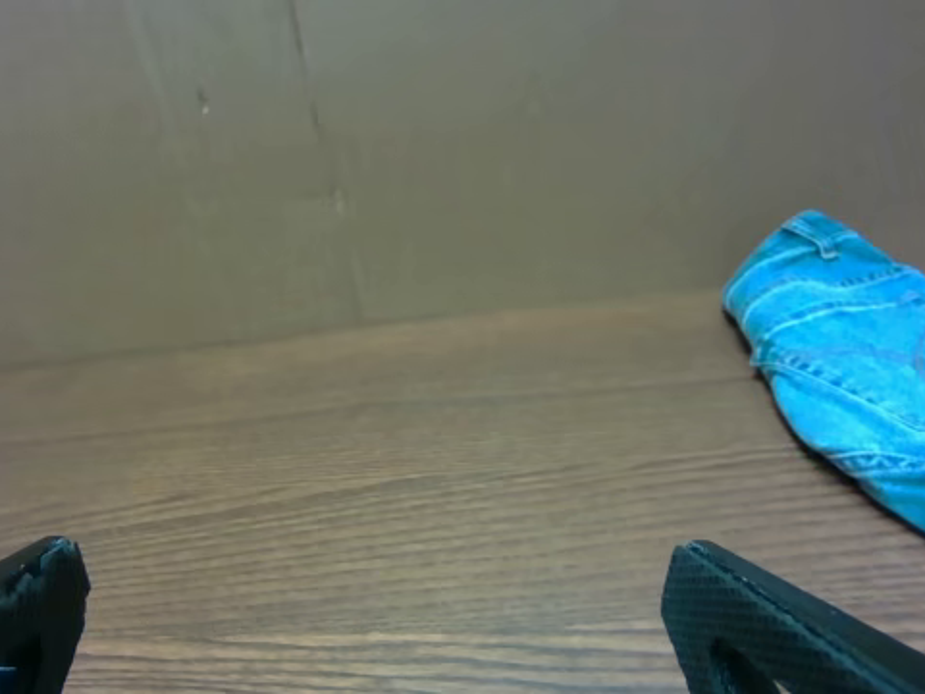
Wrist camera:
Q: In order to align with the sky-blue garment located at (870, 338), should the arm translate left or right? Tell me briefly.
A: Right, judging by the image.
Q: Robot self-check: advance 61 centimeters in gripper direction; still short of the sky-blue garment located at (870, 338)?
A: no
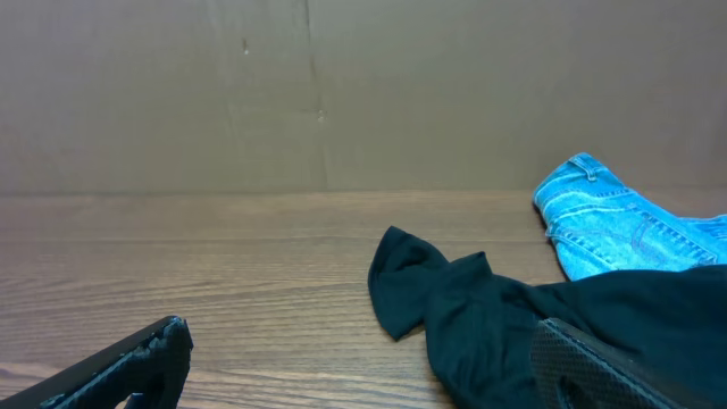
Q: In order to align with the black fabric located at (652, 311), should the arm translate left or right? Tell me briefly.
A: Right, judging by the image.
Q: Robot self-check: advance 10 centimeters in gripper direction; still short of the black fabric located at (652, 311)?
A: yes
